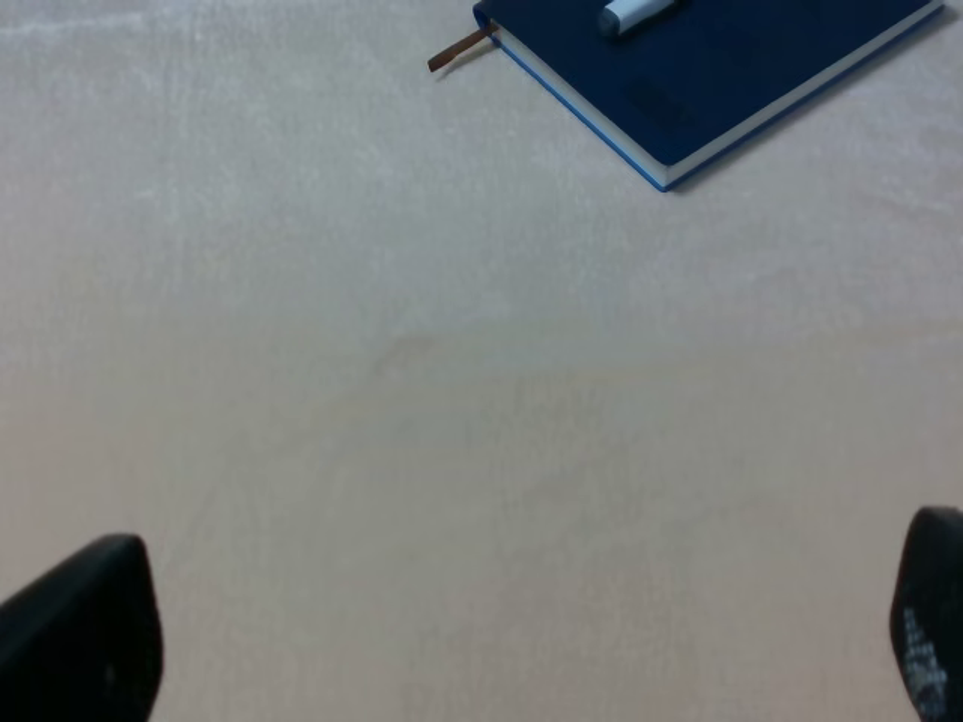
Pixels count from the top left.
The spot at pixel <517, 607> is 0 cm above the table.
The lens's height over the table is 34 cm.
